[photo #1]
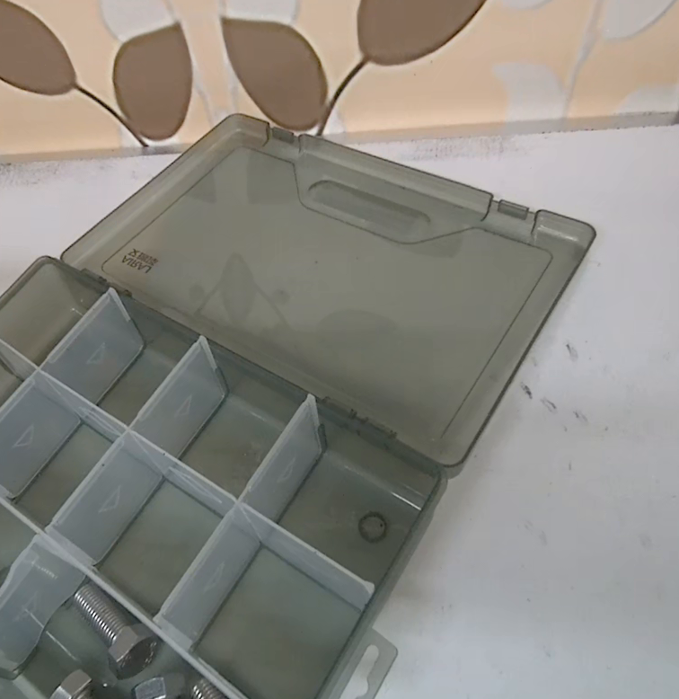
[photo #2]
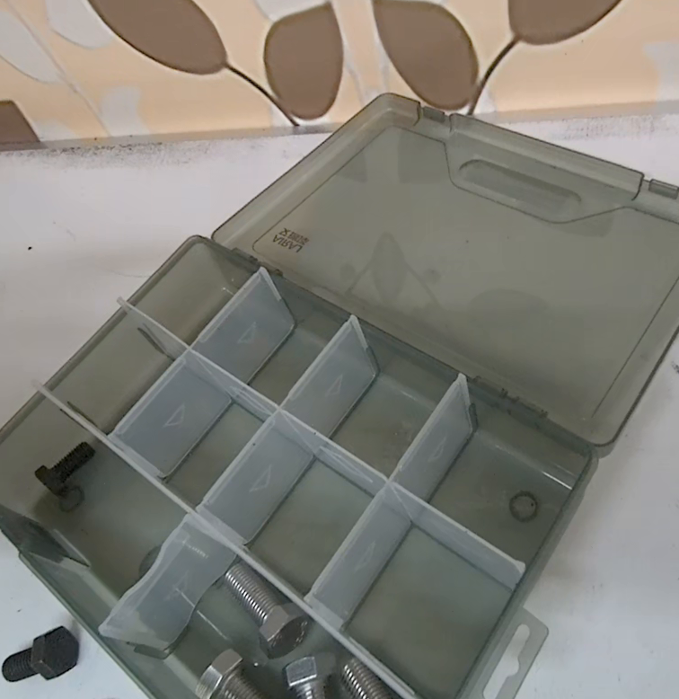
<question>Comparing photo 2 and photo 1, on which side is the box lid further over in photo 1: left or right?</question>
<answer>left</answer>
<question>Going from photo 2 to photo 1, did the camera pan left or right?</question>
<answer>right</answer>
